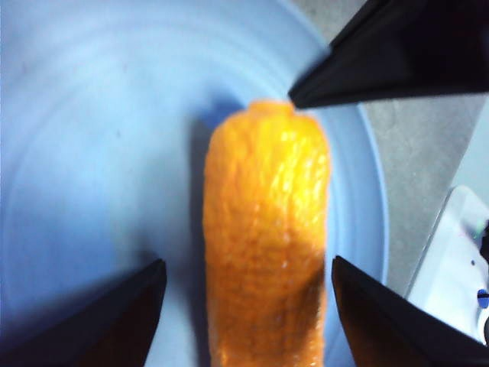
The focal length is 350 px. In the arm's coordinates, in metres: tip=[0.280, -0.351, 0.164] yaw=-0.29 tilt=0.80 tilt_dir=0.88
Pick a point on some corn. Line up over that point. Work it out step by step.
Corn: pixel (263, 245)
Where the gripper would land: (253, 267)
Gap right in the image ≈ -0.002 m
Gap up in the image ≈ 0.006 m
Image right, in the arm's axes = (cos(yaw), sin(yaw)) = (cos(-0.29), sin(-0.29)) = (0.958, -0.286)
Image up, in the arm's axes = (-sin(yaw), cos(yaw)) = (0.286, 0.958)
Move = gap right · image right + gap up · image up = -0.002 · (0.958, -0.286) + 0.006 · (0.286, 0.958) = (0.000, 0.006) m
Target = tip + move = (0.280, -0.351) + (0.000, 0.006) = (0.280, -0.345) m
Length of the move = √(0.000² + 0.006²) = 0.006 m
Lined up to begin with (within 0.02 m)? 0.006 < 0.02, so yes
